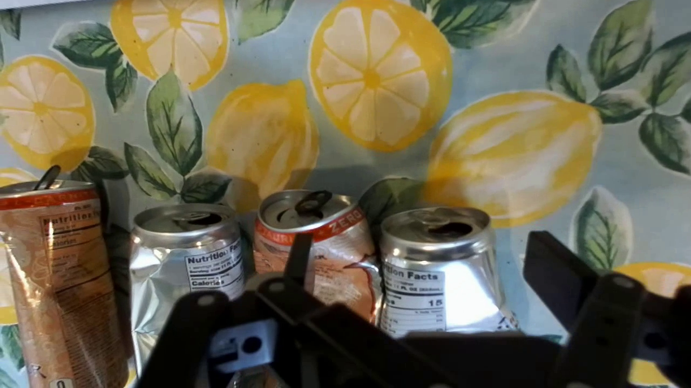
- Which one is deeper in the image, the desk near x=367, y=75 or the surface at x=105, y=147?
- The surface at x=105, y=147
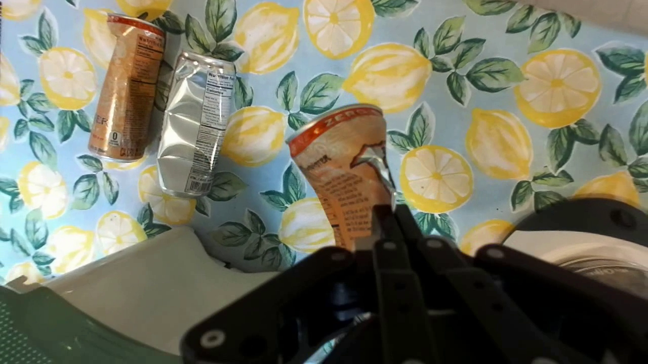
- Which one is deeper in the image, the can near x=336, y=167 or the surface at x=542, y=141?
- The surface at x=542, y=141
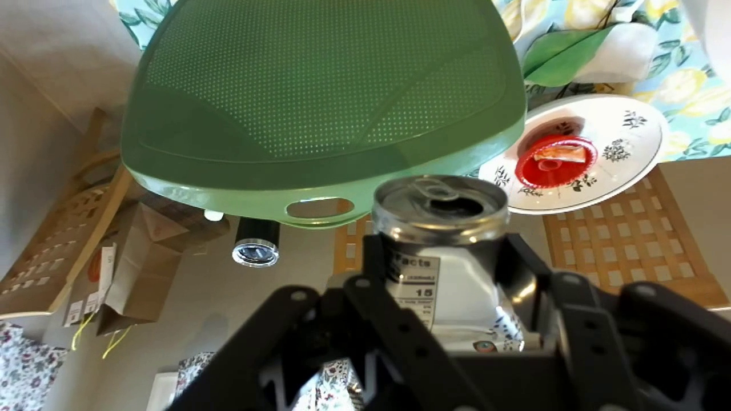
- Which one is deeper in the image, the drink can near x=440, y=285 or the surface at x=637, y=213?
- The surface at x=637, y=213
